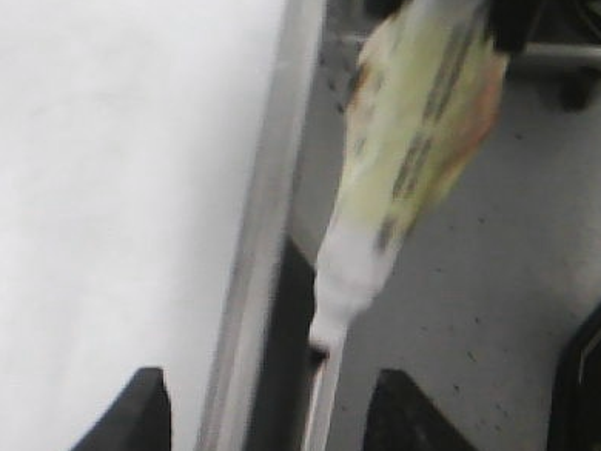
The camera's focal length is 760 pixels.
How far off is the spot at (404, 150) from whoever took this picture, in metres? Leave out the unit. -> 0.137
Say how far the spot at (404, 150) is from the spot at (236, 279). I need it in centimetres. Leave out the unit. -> 16.3
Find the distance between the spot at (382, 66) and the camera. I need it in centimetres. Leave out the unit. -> 13.4
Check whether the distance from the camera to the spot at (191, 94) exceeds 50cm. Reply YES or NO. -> NO
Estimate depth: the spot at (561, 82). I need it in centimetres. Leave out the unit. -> 118.5
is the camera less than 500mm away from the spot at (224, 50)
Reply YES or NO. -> YES
